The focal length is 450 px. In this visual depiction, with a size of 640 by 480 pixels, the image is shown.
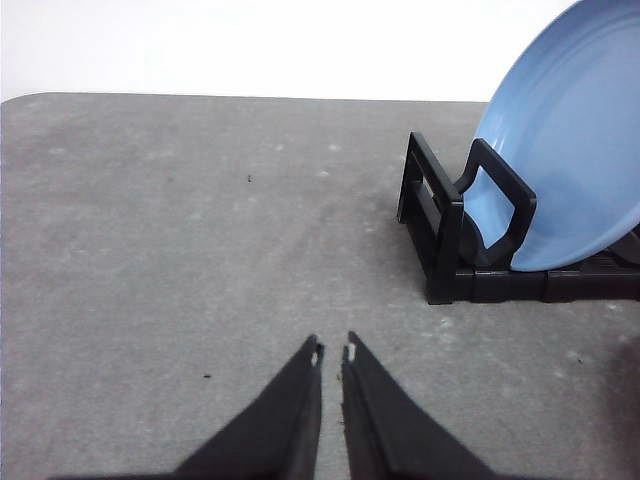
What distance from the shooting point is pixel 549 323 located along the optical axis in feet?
0.994

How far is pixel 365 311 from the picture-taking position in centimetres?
30.3

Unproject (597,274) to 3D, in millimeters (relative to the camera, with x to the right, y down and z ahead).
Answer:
(184, 24, 318)

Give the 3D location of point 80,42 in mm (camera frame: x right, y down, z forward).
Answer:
(-354, -276, 639)

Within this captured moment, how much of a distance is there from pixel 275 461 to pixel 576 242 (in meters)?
0.260

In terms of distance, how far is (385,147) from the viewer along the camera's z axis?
55.1 cm

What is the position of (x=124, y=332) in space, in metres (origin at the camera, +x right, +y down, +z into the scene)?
(-0.127, 0.057, 0.278)

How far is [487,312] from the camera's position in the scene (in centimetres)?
30.9

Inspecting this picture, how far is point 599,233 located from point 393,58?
50.1 cm

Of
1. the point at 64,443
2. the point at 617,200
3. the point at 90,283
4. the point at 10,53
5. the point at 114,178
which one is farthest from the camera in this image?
the point at 10,53

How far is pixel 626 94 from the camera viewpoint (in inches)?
11.56

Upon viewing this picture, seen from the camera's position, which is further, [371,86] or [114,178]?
[371,86]

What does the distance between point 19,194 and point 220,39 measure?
0.359 m

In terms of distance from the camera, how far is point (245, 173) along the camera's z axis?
472mm

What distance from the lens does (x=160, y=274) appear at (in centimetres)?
32.7

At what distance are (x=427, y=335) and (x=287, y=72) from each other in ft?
1.691

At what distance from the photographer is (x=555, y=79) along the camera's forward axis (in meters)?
0.359

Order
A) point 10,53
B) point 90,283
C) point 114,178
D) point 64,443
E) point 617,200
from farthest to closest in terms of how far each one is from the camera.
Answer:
point 10,53
point 114,178
point 90,283
point 617,200
point 64,443

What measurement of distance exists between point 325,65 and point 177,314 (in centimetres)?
49.9

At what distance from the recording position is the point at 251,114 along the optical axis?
63.0cm

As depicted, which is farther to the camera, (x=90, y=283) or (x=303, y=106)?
(x=303, y=106)

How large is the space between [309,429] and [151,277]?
0.262m
